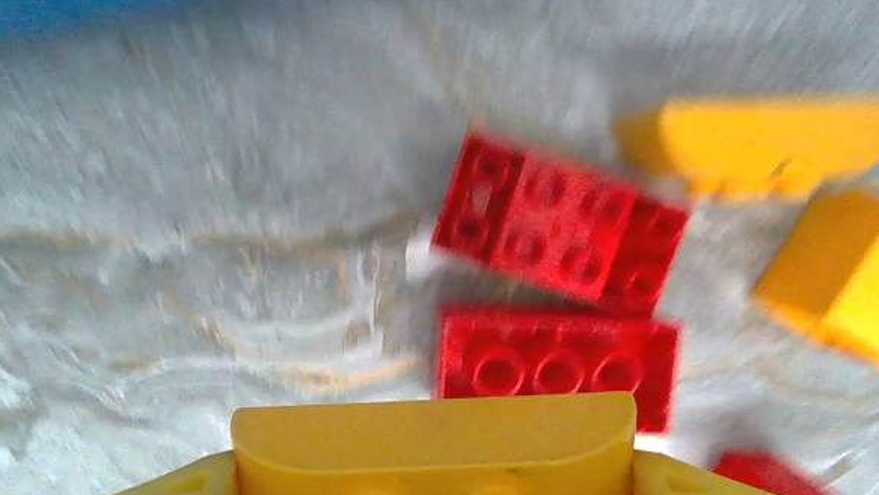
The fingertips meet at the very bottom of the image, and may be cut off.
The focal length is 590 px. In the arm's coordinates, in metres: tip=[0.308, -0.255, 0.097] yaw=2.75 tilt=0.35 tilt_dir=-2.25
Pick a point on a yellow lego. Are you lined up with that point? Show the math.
Yellow lego: at (433, 489)
Where the gripper would land: (433, 493)
Offset right in the image ≈ -0.002 m
Offset up in the image ≈ 0.009 m
Image right, in the arm's axes = (cos(yaw), sin(yaw)) = (cos(2.75), sin(2.75)) = (-0.924, 0.382)
Image up, in the arm's axes = (-sin(yaw), cos(yaw)) = (-0.382, -0.924)
Move = offset right × image right + offset up × image up = -0.002 × (-0.924, 0.382) + 0.009 × (-0.382, -0.924) = (-0.002, -0.009) m
New position = tip + move = (0.308, -0.255) + (-0.002, -0.009) = (0.306, -0.264) m
Distance to move = √((-0.002)² + (-0.009)²) = 0.009 m
Lined up (within 0.02 m)? 0.009 < 0.02, so yes
